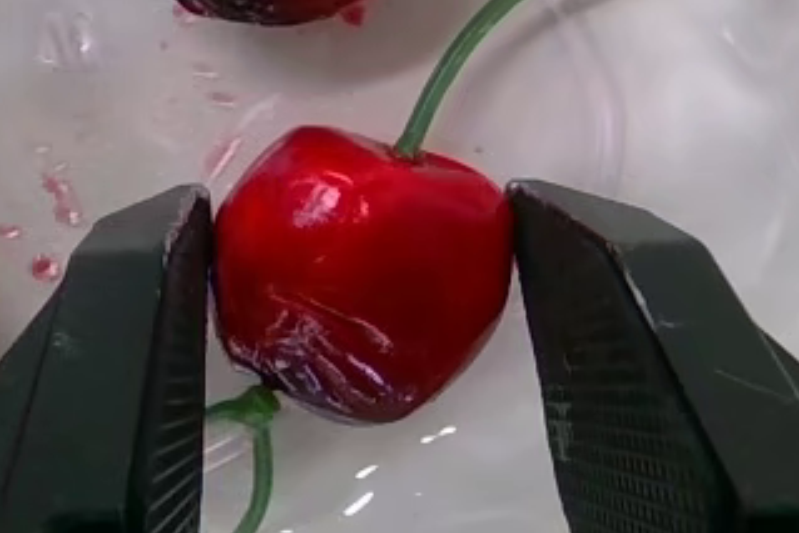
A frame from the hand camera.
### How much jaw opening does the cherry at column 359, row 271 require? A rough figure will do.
3 cm

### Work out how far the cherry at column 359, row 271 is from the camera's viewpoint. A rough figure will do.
9 cm

